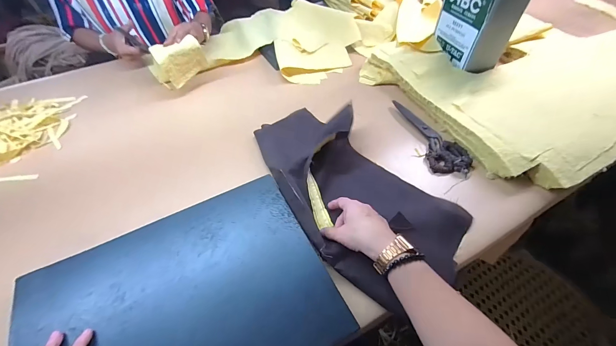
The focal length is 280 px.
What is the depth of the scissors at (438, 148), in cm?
61.3
